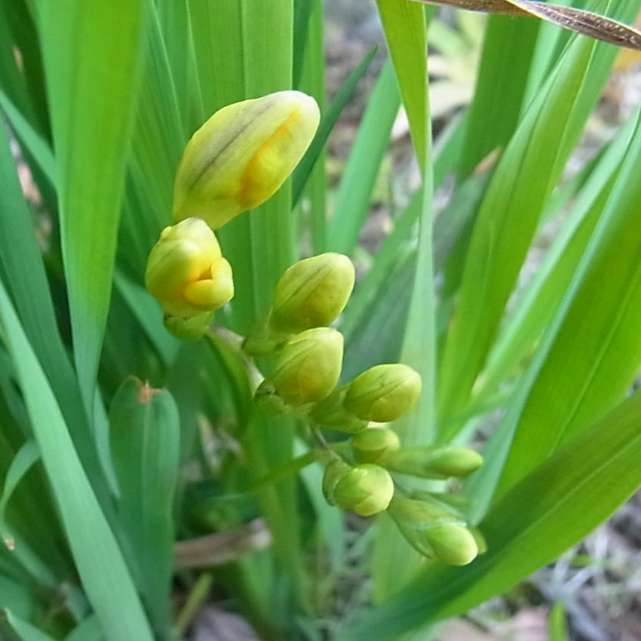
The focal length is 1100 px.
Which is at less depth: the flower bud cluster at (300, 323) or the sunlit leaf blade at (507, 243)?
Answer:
flower bud cluster
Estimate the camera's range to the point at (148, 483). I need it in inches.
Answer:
8.6
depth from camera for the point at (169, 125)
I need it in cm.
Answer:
20.5
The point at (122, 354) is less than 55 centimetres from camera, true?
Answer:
yes
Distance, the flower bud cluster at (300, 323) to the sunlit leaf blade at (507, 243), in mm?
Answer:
64
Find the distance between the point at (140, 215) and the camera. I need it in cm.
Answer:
23.3
